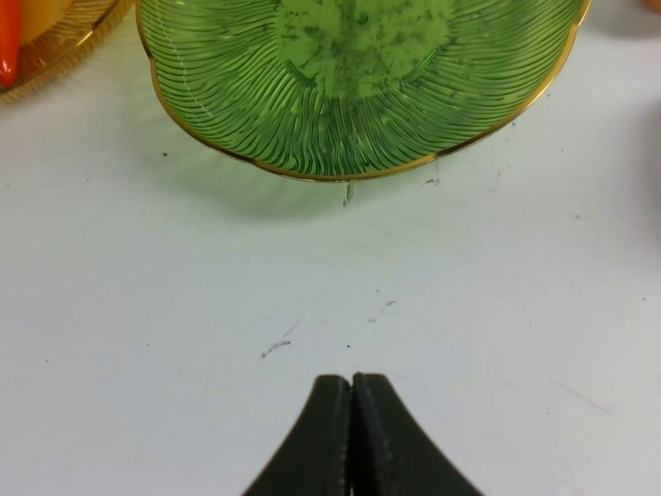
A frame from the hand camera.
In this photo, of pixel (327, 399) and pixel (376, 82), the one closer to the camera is pixel (327, 399).
